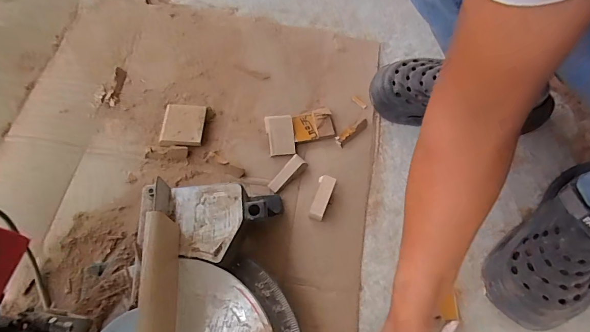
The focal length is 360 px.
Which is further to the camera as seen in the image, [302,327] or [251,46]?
[251,46]

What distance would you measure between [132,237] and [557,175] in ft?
2.16

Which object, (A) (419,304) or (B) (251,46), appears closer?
(A) (419,304)

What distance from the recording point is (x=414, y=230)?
1.151ft

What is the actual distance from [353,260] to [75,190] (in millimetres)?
425

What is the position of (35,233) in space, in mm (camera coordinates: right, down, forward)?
(-359, 93, 505)

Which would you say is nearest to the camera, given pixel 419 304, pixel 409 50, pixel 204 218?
pixel 419 304

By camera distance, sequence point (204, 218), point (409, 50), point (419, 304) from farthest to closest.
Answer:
point (409, 50) → point (204, 218) → point (419, 304)

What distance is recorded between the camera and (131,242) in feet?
1.53

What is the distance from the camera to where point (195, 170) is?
57.0 centimetres

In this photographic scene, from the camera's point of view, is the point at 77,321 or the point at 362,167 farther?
the point at 362,167

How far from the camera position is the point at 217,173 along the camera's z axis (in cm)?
56.3

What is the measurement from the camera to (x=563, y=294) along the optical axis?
455 mm

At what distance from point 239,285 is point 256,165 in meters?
0.20

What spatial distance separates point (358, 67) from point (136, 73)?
1.284 feet

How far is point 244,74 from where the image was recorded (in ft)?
2.06

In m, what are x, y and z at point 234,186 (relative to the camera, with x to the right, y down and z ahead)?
(-0.080, 0.027, 0.475)

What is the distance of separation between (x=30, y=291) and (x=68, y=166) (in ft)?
0.59

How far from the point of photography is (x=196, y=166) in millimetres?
572

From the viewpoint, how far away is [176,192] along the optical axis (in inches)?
18.51

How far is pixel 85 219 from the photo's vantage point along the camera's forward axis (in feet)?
1.72

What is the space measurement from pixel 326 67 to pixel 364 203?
26.3 centimetres

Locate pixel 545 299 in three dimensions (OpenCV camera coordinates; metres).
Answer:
(0.320, 0.170, 0.452)
